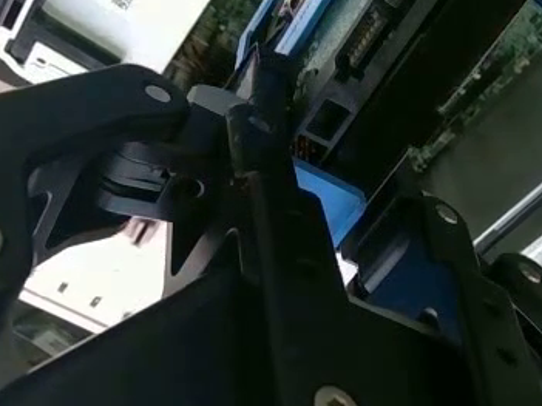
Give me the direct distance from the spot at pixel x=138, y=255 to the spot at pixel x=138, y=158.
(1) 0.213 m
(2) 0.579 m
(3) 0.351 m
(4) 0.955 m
2
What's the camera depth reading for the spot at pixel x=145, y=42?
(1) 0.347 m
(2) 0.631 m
1
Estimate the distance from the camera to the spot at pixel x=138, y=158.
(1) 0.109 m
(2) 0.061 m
1
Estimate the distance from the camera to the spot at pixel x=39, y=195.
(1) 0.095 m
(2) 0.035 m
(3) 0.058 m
1
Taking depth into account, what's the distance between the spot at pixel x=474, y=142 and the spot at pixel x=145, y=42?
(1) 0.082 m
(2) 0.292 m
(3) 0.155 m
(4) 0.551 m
2
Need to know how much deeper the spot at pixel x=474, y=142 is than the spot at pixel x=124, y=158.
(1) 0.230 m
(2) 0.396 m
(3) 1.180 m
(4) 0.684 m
2
